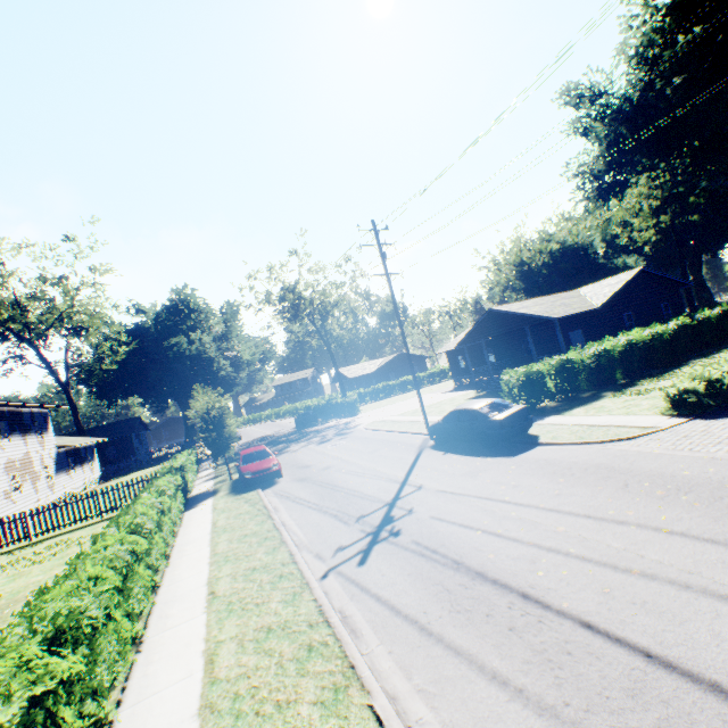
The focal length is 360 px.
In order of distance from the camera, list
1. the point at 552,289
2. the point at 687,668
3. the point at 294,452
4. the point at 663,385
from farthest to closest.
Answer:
the point at 552,289, the point at 294,452, the point at 663,385, the point at 687,668

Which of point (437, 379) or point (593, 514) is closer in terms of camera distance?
point (593, 514)

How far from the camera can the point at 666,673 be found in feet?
12.5

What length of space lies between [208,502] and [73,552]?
5.14 m

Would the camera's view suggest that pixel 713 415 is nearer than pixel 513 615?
No

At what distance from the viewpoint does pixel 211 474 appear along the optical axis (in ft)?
80.9

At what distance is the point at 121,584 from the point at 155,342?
63.6 meters

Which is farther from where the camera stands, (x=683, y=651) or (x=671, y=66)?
(x=671, y=66)

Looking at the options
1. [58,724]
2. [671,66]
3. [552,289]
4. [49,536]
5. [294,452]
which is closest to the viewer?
[58,724]

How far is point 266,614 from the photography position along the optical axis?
6.58 m

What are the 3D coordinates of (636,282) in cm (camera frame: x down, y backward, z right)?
(-644, -2881, 2156)

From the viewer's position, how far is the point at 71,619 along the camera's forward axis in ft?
15.5

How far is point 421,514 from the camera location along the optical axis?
942cm

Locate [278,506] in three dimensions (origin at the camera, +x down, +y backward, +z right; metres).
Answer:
(5.31, -13.54, -3.19)

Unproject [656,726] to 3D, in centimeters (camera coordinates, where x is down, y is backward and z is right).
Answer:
(335, -336, 271)

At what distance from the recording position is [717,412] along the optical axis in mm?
11289

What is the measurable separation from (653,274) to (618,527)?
3141cm

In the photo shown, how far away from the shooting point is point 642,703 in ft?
11.8

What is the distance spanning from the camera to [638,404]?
14.6 metres

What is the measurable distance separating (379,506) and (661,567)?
6.81 metres

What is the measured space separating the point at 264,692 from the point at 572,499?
22.6ft

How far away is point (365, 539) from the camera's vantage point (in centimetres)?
884

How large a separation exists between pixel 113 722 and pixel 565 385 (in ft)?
72.9
